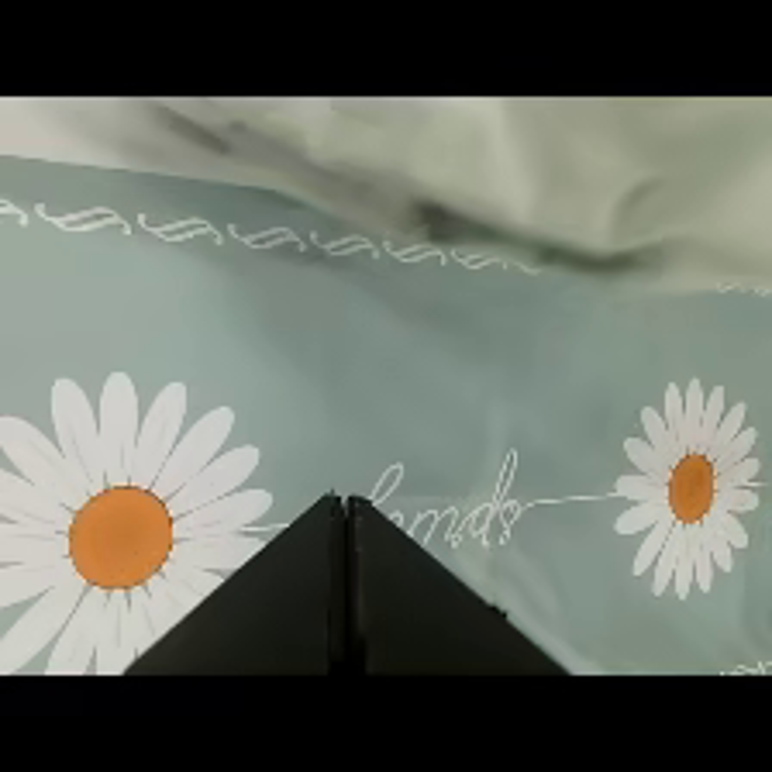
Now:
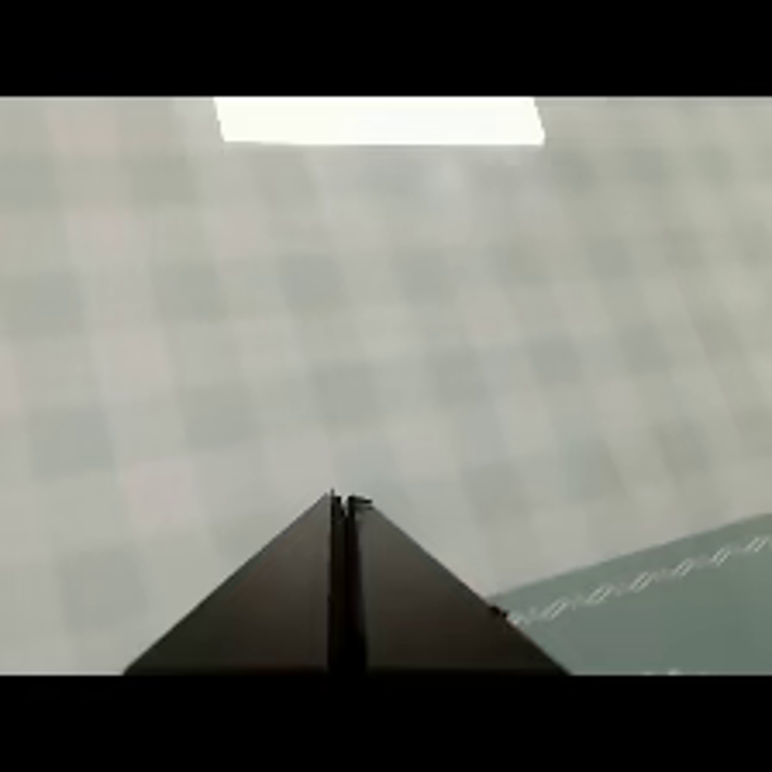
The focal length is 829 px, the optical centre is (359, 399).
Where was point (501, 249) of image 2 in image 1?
out of view
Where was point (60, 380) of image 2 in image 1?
out of view
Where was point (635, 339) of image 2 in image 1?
out of view
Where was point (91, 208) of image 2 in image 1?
out of view
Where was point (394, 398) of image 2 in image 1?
out of view
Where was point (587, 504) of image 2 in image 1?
[724, 147]
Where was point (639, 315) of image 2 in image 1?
out of view
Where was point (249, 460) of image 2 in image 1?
out of view
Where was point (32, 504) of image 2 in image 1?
out of view
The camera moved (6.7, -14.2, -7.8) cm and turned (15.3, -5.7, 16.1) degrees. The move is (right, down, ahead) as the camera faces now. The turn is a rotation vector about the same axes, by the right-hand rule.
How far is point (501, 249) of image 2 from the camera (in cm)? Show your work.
Same point in image 1: out of view, so can't triangulate
Depth by eye ≈ 58.3 cm
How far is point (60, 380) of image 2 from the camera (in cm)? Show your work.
Same point in image 1: out of view, so can't triangulate
Depth by eye ≈ 43.4 cm
